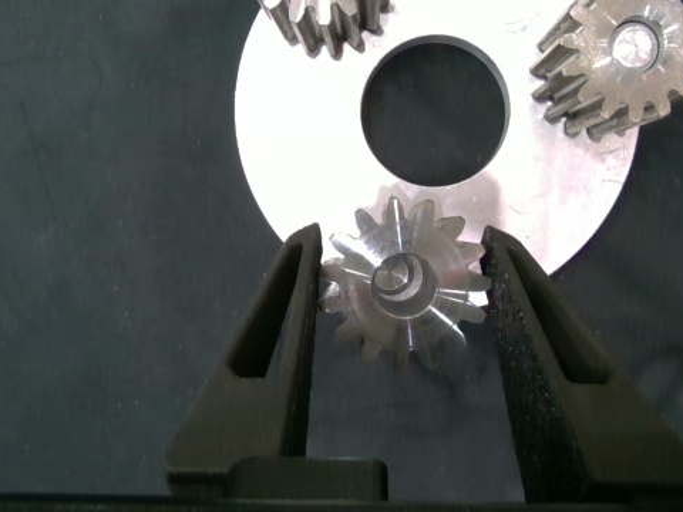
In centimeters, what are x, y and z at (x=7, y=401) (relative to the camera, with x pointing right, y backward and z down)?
(-13.1, -18.6, 5.7)

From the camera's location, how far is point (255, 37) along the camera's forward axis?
15.7 cm

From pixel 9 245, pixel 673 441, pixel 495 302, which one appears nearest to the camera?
pixel 673 441

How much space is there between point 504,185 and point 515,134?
0.69 inches

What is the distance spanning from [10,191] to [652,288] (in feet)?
0.795

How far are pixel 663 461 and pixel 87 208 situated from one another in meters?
0.186

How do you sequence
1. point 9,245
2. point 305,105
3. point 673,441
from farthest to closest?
point 9,245 → point 305,105 → point 673,441

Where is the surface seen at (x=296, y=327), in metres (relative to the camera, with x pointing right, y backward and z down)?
(-0.008, -0.087, 0.013)

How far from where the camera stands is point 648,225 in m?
0.163

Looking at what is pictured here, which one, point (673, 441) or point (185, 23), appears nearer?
point (673, 441)

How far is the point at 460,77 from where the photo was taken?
0.162 metres

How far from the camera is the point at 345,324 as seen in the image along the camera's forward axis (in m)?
0.115

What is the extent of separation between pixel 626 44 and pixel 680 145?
6.2cm

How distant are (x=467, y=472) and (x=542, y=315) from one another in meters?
0.110

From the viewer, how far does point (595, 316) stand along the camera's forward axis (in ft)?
0.552

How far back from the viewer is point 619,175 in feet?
0.500

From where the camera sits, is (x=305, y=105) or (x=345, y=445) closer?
(x=305, y=105)

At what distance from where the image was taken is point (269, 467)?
2.52 inches

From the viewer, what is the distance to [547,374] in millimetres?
78

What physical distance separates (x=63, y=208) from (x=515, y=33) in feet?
0.569

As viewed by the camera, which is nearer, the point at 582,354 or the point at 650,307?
the point at 582,354

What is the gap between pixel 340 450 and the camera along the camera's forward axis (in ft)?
0.590

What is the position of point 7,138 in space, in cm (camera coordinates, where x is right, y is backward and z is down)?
(-12.3, -17.5, -4.4)
